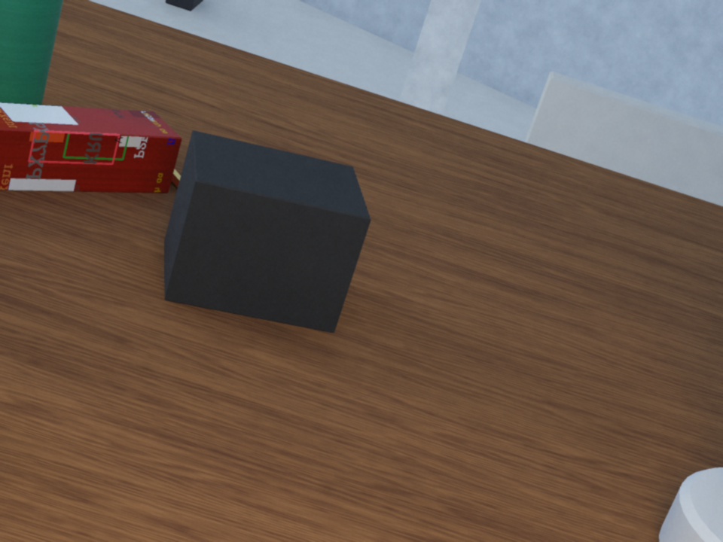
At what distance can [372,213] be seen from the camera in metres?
0.96

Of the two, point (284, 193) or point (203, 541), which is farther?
point (284, 193)

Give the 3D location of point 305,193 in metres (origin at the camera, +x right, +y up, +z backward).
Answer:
(-0.032, 0.044, -0.750)

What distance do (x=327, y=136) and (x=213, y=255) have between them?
1.182 ft

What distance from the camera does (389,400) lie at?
0.72m

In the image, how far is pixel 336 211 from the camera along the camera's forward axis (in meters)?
0.74

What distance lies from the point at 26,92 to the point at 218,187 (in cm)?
23.8

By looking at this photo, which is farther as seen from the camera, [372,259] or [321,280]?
[372,259]

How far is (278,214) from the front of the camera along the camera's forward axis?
0.74 meters

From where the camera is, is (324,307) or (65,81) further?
(65,81)

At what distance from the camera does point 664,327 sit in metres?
0.93

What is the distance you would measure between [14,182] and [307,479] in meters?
0.30

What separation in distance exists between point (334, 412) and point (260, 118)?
433 millimetres

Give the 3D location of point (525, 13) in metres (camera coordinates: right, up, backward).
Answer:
(0.523, 0.820, -4.247)

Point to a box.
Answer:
(263, 232)

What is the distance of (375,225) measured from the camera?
94.3 cm

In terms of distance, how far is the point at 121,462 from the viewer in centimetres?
60.1

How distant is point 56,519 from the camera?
0.55 meters
